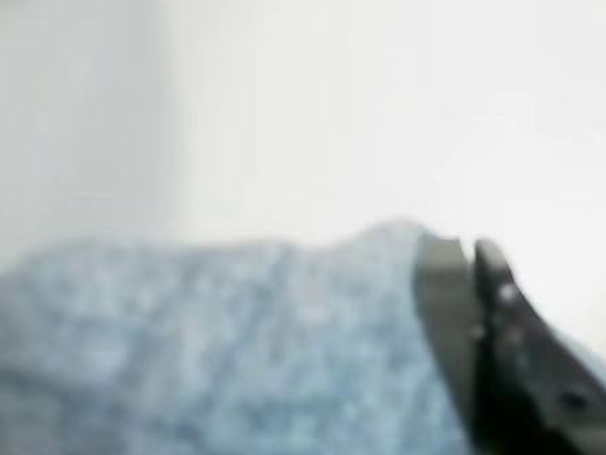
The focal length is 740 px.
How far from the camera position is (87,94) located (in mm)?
311

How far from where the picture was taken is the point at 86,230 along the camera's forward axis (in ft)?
0.953

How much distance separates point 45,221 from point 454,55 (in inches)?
6.51

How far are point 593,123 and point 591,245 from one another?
0.161 feet

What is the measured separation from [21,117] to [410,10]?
0.155 meters

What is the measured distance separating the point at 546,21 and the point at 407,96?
0.063 m

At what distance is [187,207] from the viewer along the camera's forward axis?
0.288 metres

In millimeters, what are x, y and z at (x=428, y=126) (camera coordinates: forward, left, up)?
(284, -48, 38)

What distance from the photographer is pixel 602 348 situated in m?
0.243

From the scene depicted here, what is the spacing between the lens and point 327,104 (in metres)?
0.294

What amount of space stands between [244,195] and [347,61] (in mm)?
67

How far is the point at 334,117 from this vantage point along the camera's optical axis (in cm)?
29.2

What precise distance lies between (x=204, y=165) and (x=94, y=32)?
0.074 metres

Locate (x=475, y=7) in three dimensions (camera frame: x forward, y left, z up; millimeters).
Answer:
(299, -69, 86)

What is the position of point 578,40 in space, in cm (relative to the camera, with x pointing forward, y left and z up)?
(28.7, -10.8, 7.3)

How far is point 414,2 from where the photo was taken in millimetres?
304

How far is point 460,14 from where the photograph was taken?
0.299 metres

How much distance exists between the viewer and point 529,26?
0.292 m
